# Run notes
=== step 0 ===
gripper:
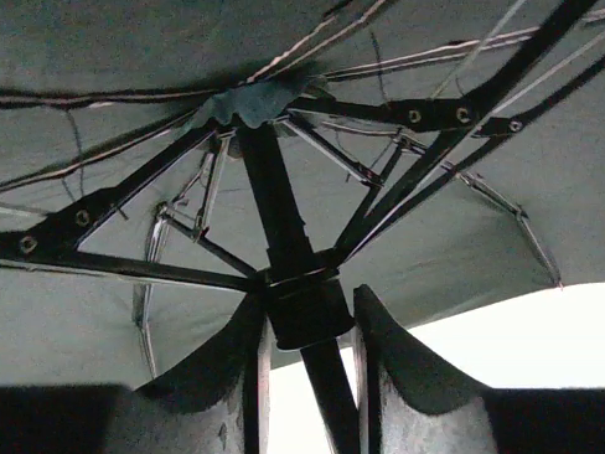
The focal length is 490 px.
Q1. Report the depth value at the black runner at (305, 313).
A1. 15 centimetres

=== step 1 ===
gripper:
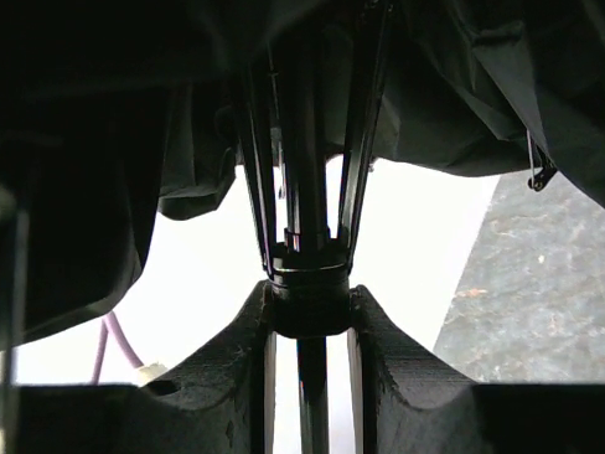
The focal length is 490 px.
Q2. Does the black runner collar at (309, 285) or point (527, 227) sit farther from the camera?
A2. Point (527, 227)

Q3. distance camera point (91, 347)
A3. 63 centimetres

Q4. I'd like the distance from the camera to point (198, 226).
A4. 67 centimetres

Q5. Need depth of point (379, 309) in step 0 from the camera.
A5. 12 centimetres

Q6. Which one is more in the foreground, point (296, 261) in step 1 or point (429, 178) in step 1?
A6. Point (296, 261) in step 1

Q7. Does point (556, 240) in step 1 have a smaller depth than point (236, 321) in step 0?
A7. No

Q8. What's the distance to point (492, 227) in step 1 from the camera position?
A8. 64 centimetres

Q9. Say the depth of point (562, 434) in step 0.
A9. 3 centimetres

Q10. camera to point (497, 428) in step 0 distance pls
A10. 3 centimetres

